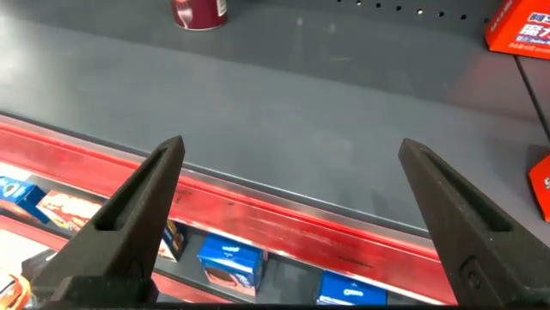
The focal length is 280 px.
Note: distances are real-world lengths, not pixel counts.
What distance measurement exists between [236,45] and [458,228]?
0.932 feet

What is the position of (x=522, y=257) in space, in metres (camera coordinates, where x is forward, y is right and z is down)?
(0.069, 0.061, 0.025)

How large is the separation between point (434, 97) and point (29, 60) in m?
0.403

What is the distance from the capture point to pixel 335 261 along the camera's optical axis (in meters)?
0.199

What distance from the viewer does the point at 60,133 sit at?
230 mm

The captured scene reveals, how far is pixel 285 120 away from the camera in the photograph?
23.6 centimetres

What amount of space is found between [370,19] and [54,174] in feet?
1.240

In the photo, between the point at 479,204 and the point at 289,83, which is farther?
the point at 289,83

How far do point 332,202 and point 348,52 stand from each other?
7.19 inches

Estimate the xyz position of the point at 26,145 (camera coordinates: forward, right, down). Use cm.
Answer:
(24.8, -21.6, -0.8)

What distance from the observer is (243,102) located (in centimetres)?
25.1

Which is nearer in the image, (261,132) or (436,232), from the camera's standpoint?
(436,232)

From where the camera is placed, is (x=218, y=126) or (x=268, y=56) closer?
(x=218, y=126)

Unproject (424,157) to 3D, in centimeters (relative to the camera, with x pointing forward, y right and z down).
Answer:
(10.6, 5.7, 0.1)

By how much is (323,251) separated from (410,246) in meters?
0.056

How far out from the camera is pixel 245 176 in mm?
201

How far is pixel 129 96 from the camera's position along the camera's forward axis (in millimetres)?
259

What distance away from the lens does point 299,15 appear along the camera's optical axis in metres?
0.351

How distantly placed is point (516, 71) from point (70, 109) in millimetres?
419

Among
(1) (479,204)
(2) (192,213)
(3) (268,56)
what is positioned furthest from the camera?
(3) (268,56)

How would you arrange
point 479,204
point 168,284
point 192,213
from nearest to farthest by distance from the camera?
point 479,204 < point 192,213 < point 168,284

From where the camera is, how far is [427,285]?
0.185m

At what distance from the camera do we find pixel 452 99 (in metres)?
0.249
